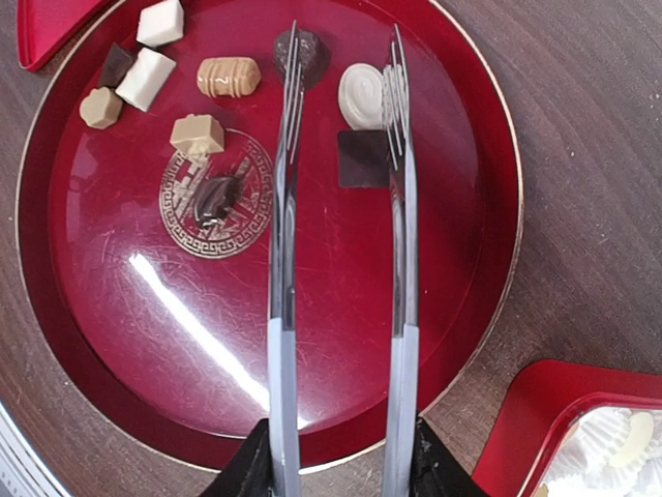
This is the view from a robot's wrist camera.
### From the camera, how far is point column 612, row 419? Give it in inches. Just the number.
5.3

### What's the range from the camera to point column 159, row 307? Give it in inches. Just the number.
7.1

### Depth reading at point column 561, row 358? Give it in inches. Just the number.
6.4

